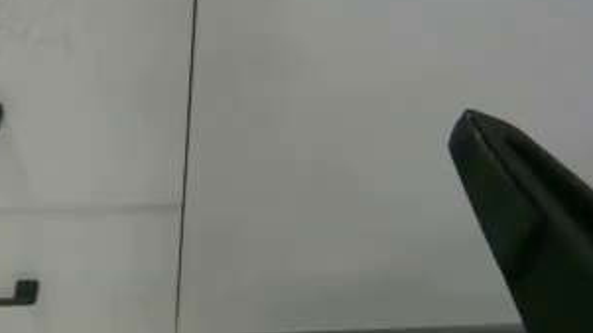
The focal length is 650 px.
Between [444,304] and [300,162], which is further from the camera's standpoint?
[444,304]

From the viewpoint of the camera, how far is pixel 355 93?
491 mm

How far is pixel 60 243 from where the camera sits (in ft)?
1.777

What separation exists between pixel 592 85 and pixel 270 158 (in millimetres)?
244

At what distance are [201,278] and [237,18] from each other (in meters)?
0.282

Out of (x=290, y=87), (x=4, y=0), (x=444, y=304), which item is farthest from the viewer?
(x=444, y=304)

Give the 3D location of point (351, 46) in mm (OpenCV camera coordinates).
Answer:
(35, -82, 461)

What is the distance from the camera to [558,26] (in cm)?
48.8

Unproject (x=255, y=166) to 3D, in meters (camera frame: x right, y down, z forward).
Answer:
(-0.035, 0.000, 0.522)

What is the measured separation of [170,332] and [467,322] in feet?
1.076

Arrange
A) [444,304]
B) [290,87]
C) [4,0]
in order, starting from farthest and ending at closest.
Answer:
[444,304] → [290,87] → [4,0]

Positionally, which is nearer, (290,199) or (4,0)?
(4,0)

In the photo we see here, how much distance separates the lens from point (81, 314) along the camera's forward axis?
62.0 cm

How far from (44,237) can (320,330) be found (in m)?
0.323

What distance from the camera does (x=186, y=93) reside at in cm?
45.8

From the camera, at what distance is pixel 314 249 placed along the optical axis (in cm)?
61.1

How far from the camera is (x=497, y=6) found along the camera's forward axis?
46.6 centimetres

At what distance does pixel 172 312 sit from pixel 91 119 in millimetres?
265

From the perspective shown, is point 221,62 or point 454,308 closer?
point 221,62

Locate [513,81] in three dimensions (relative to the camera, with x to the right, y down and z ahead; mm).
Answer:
(155, -62, 516)

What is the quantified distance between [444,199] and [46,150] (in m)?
0.342

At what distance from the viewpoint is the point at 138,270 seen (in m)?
0.588

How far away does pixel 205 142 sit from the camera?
0.495m
